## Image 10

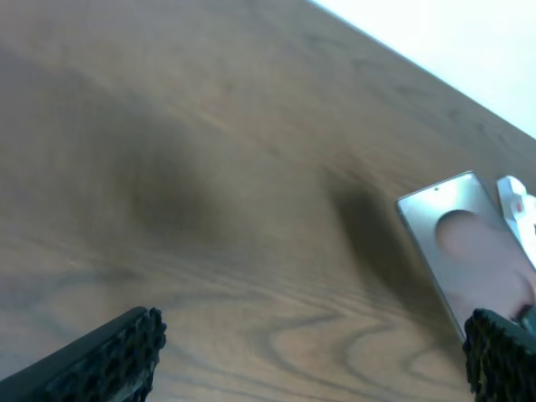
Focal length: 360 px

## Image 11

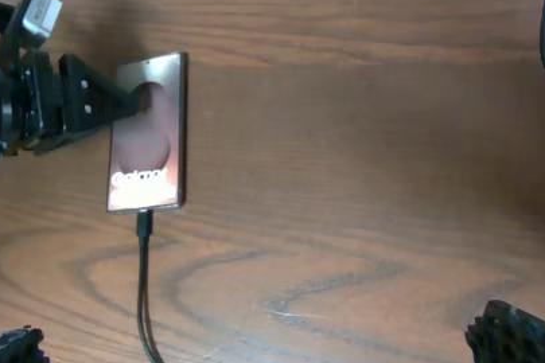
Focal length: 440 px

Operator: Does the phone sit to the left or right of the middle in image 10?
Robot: right
